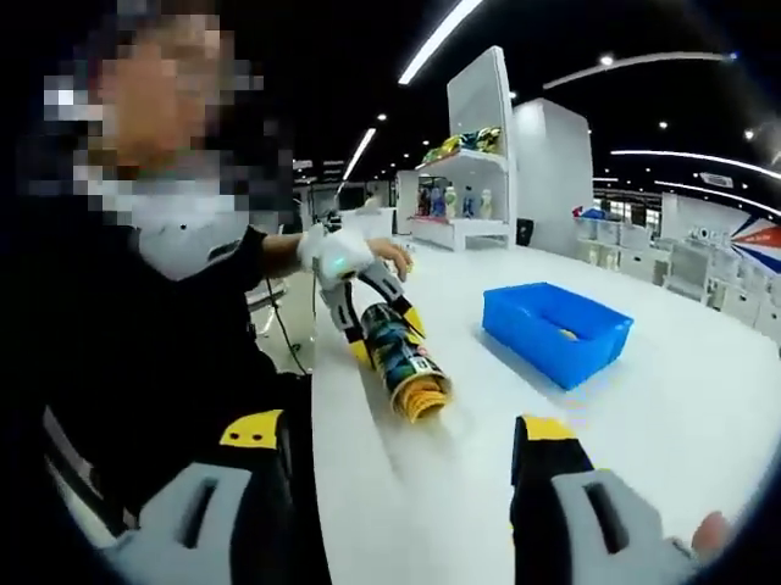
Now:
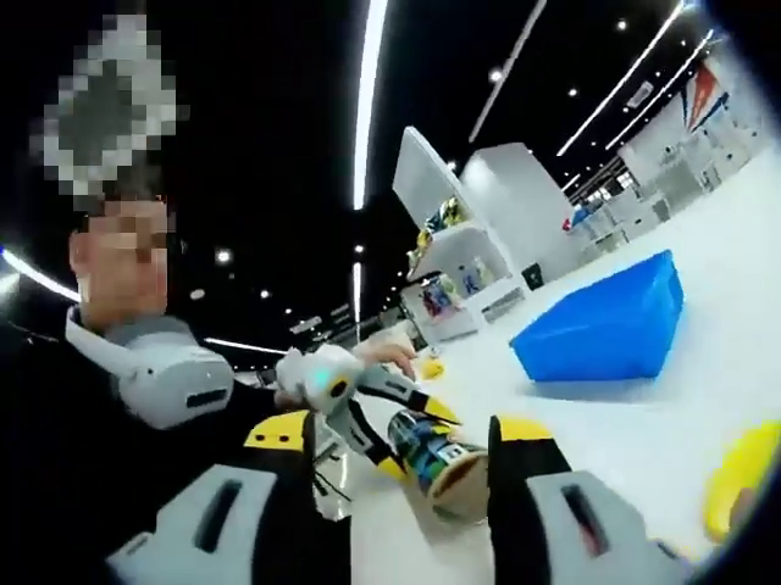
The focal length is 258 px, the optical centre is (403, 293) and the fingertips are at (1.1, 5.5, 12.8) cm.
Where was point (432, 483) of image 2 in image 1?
[399, 383]
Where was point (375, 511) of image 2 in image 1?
[334, 376]
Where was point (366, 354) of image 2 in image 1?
[375, 247]
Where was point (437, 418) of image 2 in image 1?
[409, 325]
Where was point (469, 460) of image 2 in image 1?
[431, 375]
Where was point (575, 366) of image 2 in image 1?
[521, 344]
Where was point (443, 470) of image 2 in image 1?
[411, 376]
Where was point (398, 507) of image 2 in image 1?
[355, 383]
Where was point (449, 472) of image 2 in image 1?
[415, 379]
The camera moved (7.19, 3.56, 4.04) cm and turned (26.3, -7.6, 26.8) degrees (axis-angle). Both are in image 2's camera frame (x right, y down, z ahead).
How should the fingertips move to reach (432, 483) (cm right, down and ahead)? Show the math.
Match in image 1: (399, 383)
Lens distortion: large, but it mostly cancels out here
Corrected for the turn = (399, 383) rotated by (-26.3, 7.6, -26.8) degrees = (528, 533)
Parallax in x = 528 - 432 = 96 px
Pixels from centre = 528 - 403 = 125 px
Depth = (focal length · move right - pixels from centre · move ahead) / parallax = (258 · 7.19 - 125 · 4.04) / 96 = (1855.02 - 505) / 96 = 1350.02 / 96 = 14.1 cm
Right of the camera ≈ 2.0 cm
Down from the camera ≈ 13.0 cm
From the fingertips = (right, down, depth) - fingertips = (2.0, 13.0, 14.1) - (1.1, 5.5, 12.8) = (0.9, 7.5, 1.3) cm
Between the fingers? no
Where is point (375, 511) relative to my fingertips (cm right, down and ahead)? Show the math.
Match in image 1: (334, 376)
Lens distortion: too large to triangulate
Estimated depth ≈ 20.4 cm
Right of the camera ≈ -3.1 cm
Down from the camera ≈ 23.7 cm
From the fingertips = (right, down, depth) - fingertips = (-3.1, 23.7, 20.4) - (1.1, 5.5, 12.8) = (-4.2, 18.2, 7.6) cm
Between the fingers? no
